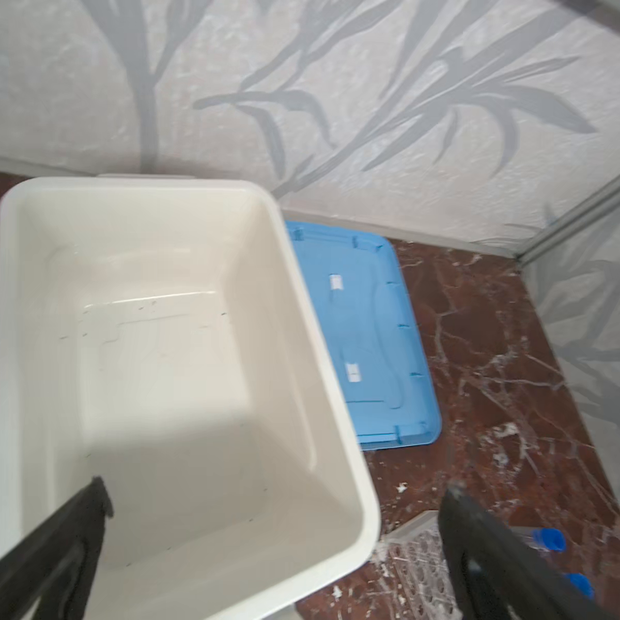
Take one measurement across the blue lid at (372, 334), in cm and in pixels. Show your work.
Real span: about 33.9 cm
Edge pixels: (337, 227), (408, 445)
Apparent span = sqrt((408 - 337)^2 + (445 - 227)^2) = 229 px
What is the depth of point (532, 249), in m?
0.768
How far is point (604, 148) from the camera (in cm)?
57.5
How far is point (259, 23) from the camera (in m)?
0.386
